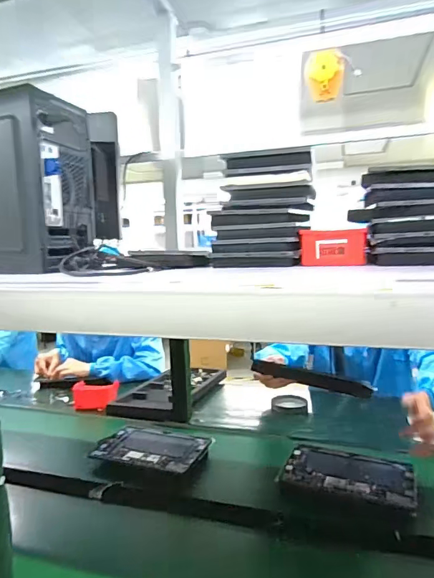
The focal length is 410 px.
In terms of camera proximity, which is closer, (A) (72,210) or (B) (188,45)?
(A) (72,210)

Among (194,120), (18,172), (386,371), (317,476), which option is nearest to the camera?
(18,172)

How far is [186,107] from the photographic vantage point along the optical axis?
104.9 cm

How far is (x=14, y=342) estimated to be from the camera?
1817 mm

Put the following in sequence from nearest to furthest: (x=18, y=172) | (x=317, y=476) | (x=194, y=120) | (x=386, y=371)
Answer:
1. (x=18, y=172)
2. (x=317, y=476)
3. (x=194, y=120)
4. (x=386, y=371)

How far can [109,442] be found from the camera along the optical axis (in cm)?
101.4

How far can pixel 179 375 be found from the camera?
1.130m

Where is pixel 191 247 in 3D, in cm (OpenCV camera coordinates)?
(-6.8, -10.9, 108.9)

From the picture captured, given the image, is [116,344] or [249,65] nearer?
[249,65]

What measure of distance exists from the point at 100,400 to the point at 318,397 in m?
0.720

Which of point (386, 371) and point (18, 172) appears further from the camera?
point (386, 371)

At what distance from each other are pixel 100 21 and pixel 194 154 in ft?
5.791

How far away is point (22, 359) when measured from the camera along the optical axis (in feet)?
6.049

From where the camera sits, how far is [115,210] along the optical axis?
101.4cm

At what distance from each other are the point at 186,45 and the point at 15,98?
0.593 m

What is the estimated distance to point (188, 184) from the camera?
1.062 metres

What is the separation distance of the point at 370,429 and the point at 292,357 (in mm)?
322

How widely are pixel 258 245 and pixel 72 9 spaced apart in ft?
7.417

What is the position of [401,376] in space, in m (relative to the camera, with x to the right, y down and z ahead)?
(0.572, 0.271, 1.276)

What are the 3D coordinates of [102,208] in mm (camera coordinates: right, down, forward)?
(-279, -195, 1004)

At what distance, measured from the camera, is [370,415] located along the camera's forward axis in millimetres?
1297

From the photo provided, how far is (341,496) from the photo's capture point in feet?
2.648

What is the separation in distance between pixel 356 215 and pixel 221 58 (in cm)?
68.4
